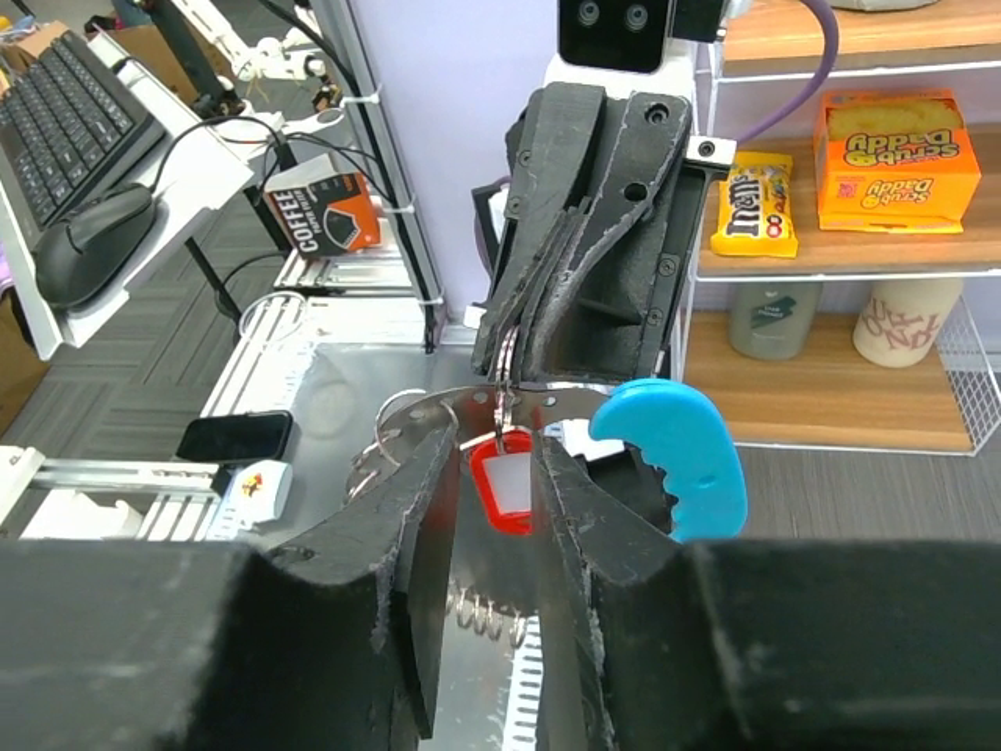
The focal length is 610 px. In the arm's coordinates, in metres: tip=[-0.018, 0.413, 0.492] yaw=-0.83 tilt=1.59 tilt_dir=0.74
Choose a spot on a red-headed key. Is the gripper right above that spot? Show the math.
Red-headed key: at (501, 482)
Going straight down, the gripper lands at: (495, 464)
Gap right in the picture ~ 0.001 m
Gap up in the picture ~ -0.002 m
Picture right, in the arm's axes = (cos(yaw), sin(yaw)) = (cos(-0.83), sin(-0.83)) = (0.675, -0.738)
Picture up, in the arm's axes = (-sin(yaw), cos(yaw)) = (0.738, 0.675)
Move = gap right * picture right + gap up * picture up = 0.001 * (0.675, -0.738) + (-0.002) * (0.738, 0.675) = (-0.001, -0.002) m
Target = tip + move = (-0.018, 0.413) + (-0.001, -0.002) = (-0.019, 0.411) m
Distance to move = sqrt((-0.001)**2 + (-0.002)**2) = 0.002 m
Lined up (within 0.02 m)? 0.002 < 0.02, so yes
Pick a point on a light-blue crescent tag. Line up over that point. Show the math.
Light-blue crescent tag: at (676, 457)
Going straight down, the gripper lands at: (495, 464)
Gap right in the picture ~ 0.048 m
Gap up in the picture ~ 0.011 m
Picture right, in the arm's axes = (cos(yaw), sin(yaw)) = (cos(-0.83), sin(-0.83)) = (0.675, -0.738)
Picture up, in the arm's axes = (-sin(yaw), cos(yaw)) = (0.738, 0.675)
Move = gap right * picture right + gap up * picture up = 0.048 * (0.675, -0.738) + 0.011 * (0.738, 0.675) = (0.041, -0.028) m
Target = tip + move = (-0.018, 0.413) + (0.041, -0.028) = (0.023, 0.385) m
Distance to move = sqrt(0.041**2 + (-0.028)**2) = 0.050 m
Lined up already (within 0.02 m)? 0.050 >= 0.02, so no
